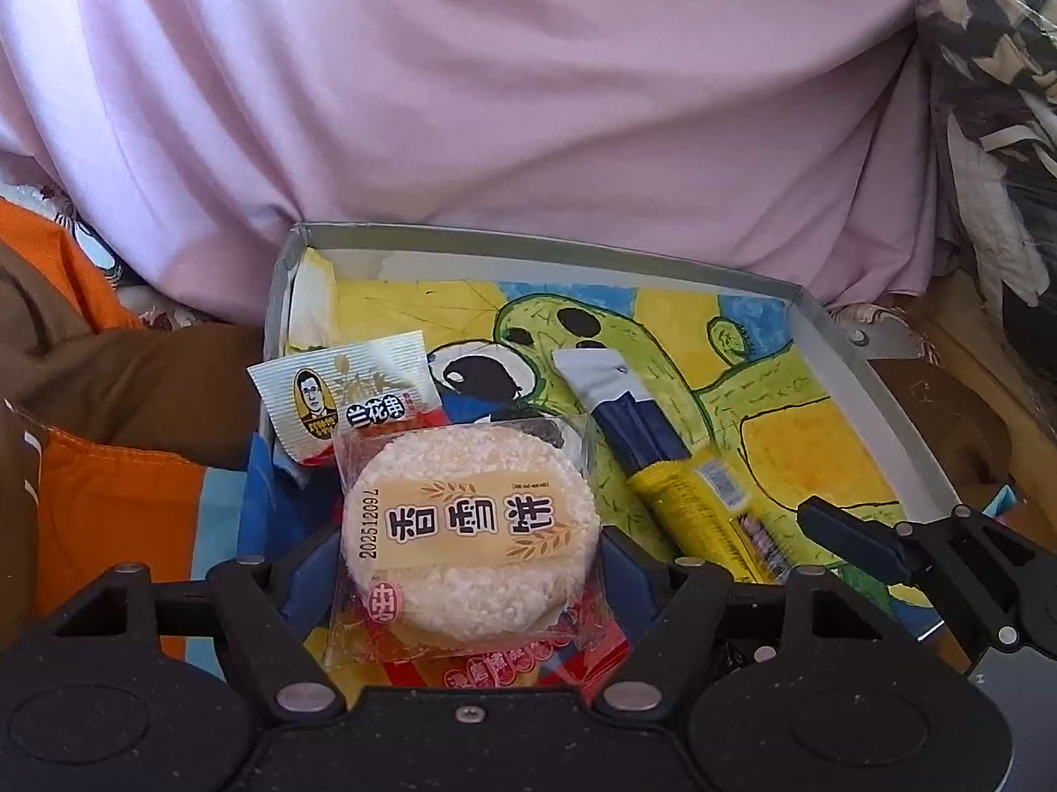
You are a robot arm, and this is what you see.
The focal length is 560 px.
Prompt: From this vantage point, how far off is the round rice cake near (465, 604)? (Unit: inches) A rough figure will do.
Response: The round rice cake near (465, 604) sits about 5 inches away.

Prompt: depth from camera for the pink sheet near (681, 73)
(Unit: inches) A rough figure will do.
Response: Around 10 inches.

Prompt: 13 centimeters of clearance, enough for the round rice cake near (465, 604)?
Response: Yes

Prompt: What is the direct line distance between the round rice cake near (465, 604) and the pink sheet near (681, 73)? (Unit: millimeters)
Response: approx 284 millimeters

